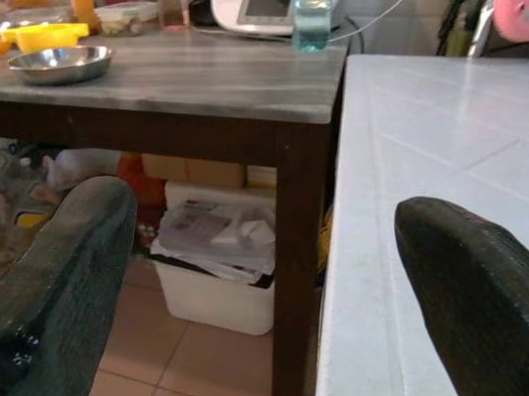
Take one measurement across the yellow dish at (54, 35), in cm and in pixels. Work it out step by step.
True span: about 14.1 cm
Edge pixels: (6, 42), (89, 30)
Span in the image = sqrt((89 - 6)^2 + (42 - 30)^2) = 84 px
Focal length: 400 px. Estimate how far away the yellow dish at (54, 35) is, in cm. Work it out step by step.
Distance from the camera = focal length * true span / span in the image = 400 * 14.1 / 84 = 67.1 cm
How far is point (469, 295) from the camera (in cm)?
7.2
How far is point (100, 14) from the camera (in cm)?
89.2
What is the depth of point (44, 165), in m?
1.284
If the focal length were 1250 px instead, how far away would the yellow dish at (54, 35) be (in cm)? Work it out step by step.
Distance from the camera = focal length * true span / span in the image = 1250 * 14.1 / 84 = 209.8 cm
